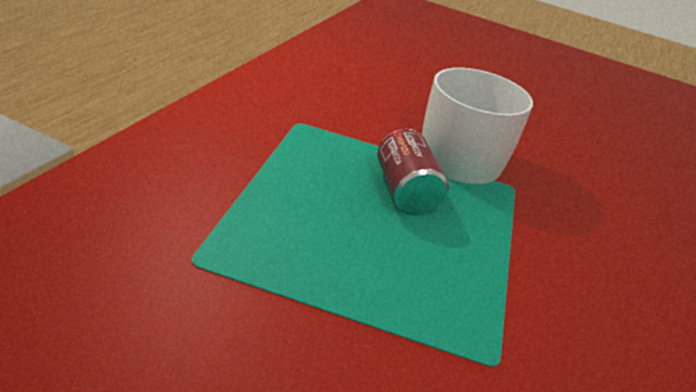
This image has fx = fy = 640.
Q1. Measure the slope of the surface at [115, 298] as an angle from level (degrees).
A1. 0 deg

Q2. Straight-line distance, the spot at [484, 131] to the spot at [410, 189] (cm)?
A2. 15.0 centimetres

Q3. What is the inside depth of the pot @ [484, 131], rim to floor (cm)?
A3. 12.0 centimetres

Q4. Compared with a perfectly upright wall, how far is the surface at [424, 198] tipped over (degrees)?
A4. 0 deg

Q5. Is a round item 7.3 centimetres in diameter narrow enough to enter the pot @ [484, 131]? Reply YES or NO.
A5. YES

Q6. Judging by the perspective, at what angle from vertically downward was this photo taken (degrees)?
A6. 55 deg

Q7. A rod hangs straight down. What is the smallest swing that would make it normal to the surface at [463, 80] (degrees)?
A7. 90 deg

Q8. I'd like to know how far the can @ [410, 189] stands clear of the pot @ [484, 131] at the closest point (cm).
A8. 2.0 centimetres

